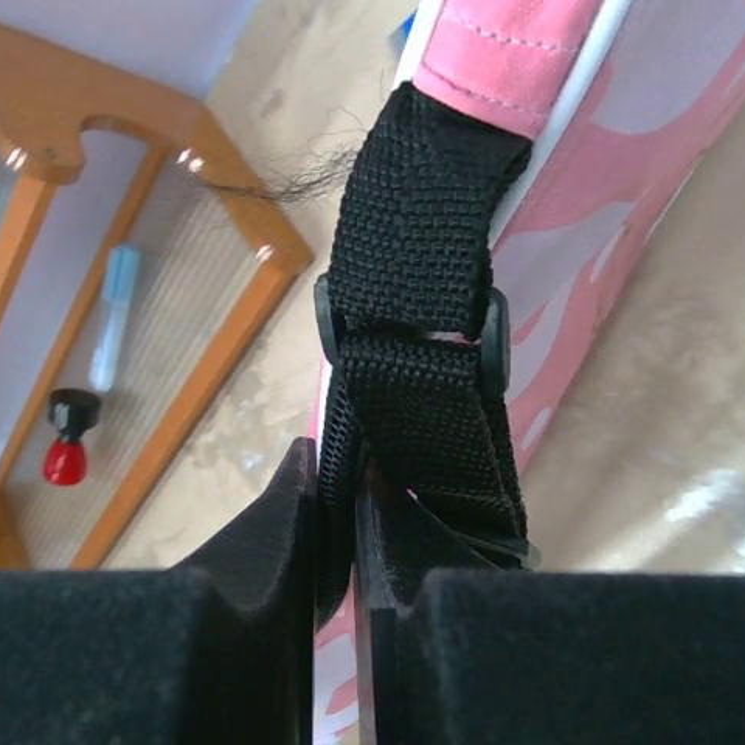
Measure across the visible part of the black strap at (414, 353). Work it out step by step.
Real size: about 2.5 cm
Opposite edges: (327, 353), (505, 355)
Size in the image = sqrt((505 - 327)^2 + (355 - 353)^2) = 178 px
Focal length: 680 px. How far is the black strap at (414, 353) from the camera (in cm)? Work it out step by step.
Depth = focal length * real size / size in the image = 680 * 2.5 / 178 = 9.6 cm
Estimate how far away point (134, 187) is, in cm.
52.2
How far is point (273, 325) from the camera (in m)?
0.439
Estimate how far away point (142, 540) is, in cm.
54.6
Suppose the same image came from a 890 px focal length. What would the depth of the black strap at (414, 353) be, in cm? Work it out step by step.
Depth = focal length * real size / size in the image = 890 * 2.5 / 178 = 12.5 cm
